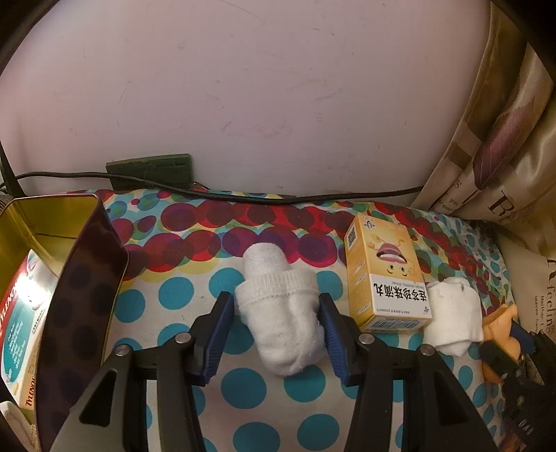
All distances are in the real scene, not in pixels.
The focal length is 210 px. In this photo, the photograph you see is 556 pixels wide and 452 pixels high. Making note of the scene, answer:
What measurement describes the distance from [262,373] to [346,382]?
5.5 cm

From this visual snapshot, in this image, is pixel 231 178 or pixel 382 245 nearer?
pixel 382 245

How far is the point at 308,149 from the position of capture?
0.608 ft

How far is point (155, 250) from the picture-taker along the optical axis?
0.456 feet

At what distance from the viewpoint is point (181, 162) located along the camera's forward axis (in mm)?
180

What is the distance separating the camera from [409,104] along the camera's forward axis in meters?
0.147

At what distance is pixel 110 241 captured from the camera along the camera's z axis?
104 mm

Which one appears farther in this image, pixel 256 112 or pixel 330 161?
pixel 330 161

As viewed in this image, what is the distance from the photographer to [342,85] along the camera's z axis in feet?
0.457

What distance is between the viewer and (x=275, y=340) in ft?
0.283

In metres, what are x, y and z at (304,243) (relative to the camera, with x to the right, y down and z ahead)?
(0.023, 0.002, 0.166)

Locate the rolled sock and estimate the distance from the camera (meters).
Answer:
[281, 313], 0.091 meters

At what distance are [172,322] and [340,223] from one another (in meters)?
0.154

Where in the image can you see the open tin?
[63, 223]

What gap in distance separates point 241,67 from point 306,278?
0.160 m

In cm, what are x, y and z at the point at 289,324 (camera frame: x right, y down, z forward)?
(0.7, 3.7, 8.8)

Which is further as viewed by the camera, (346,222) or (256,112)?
(346,222)

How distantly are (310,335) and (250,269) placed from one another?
0.044 meters

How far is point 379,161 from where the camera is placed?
196 mm
